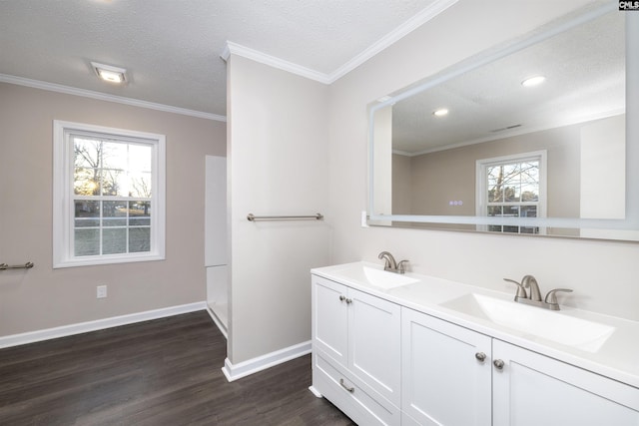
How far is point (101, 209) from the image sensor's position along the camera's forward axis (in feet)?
9.75

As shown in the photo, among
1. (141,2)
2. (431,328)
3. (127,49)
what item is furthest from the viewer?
(127,49)

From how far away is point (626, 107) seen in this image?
1.03m

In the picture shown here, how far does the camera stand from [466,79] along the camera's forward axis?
150 centimetres

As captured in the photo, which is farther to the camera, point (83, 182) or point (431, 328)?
point (83, 182)

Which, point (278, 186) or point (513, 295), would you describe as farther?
point (278, 186)

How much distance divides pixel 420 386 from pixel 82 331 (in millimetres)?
3347

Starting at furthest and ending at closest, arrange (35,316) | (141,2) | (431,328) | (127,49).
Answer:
(35,316)
(127,49)
(141,2)
(431,328)

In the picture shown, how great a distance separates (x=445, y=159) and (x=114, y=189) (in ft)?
11.1

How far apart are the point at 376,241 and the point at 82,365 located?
103 inches

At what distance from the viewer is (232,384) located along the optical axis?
197cm

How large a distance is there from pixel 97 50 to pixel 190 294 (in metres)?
2.63

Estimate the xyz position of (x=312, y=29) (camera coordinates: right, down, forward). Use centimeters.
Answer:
(-5, -126, 184)

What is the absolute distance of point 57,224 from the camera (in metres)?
2.68

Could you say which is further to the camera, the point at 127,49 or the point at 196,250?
the point at 196,250

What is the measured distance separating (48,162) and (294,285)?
2.72 m

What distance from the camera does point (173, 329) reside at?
286 cm

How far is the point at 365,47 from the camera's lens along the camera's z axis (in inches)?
80.0

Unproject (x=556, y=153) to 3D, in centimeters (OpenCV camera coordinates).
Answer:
(105, -27, 119)

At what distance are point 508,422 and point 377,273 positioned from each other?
1039mm

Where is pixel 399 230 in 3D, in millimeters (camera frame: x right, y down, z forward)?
(571, 128, 1908)

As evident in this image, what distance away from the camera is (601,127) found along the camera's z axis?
3.55ft

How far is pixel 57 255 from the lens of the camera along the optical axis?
2.69 meters
